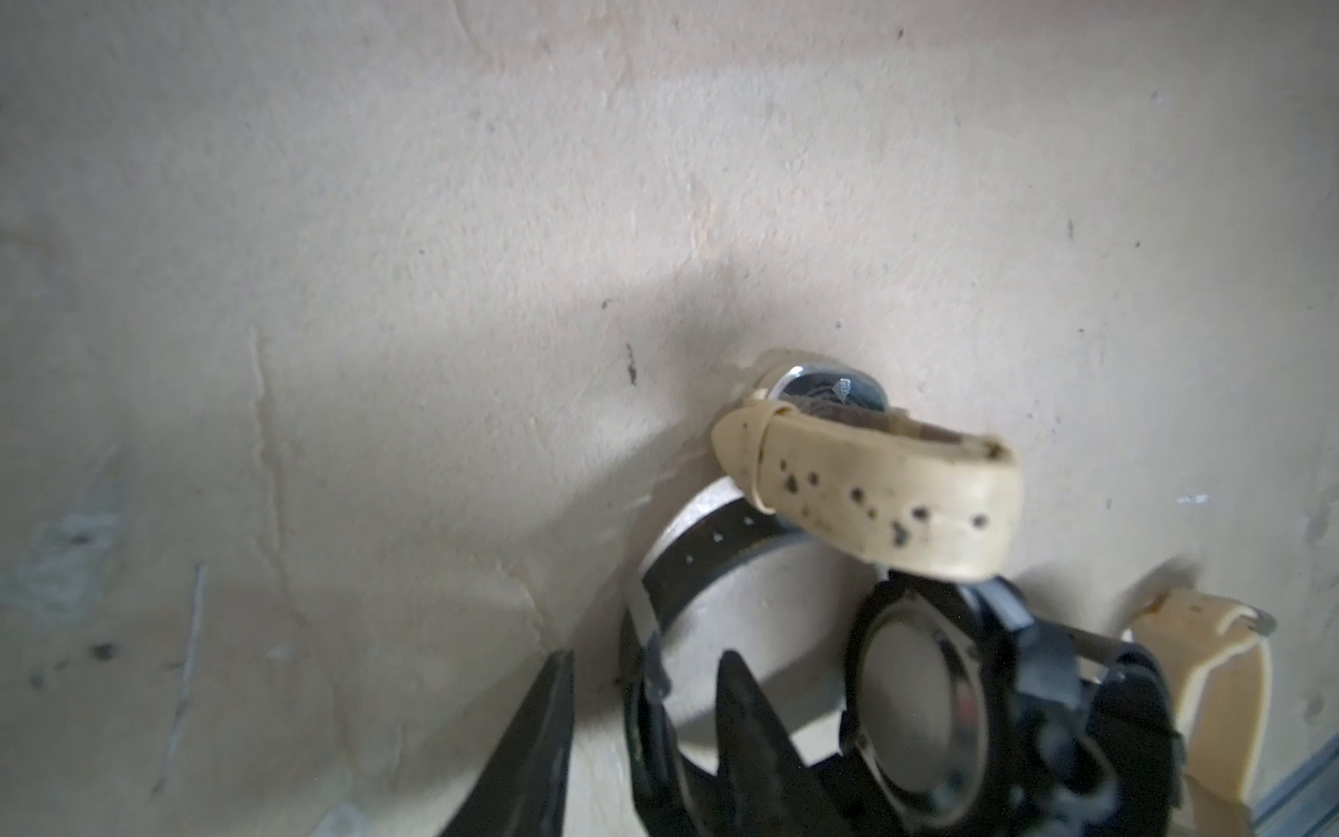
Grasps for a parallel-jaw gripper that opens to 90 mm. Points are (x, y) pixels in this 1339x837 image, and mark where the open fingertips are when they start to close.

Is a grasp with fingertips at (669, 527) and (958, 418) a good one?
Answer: Yes

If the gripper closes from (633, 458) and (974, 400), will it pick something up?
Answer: Yes

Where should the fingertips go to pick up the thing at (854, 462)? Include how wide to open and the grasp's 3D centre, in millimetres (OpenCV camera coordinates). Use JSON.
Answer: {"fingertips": [[616, 481], [986, 400]], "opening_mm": 76, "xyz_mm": [32, 5, 84]}

